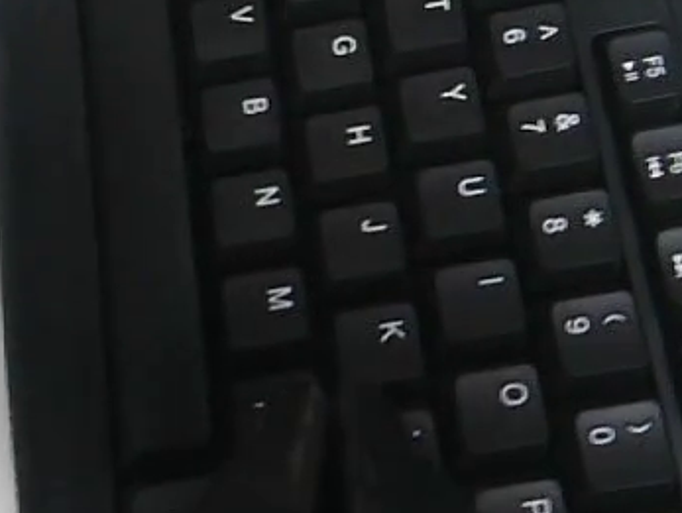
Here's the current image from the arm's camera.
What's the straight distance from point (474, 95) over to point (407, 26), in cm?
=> 1.9cm
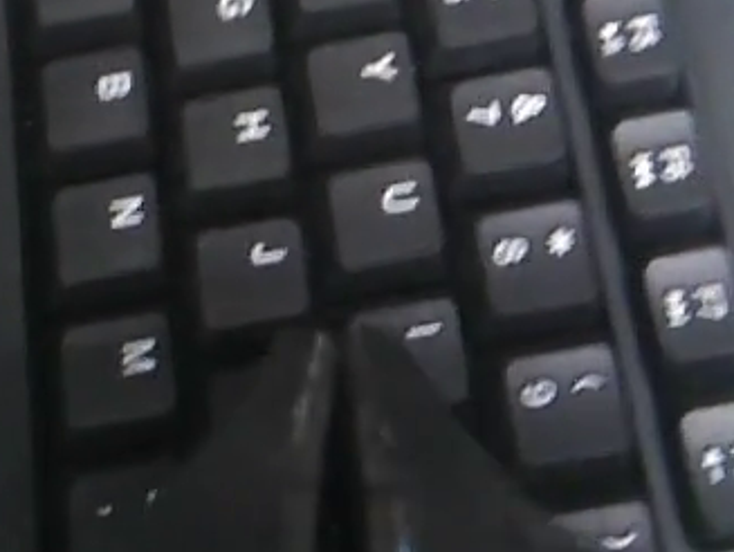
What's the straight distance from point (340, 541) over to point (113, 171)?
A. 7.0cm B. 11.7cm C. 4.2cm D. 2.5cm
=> A
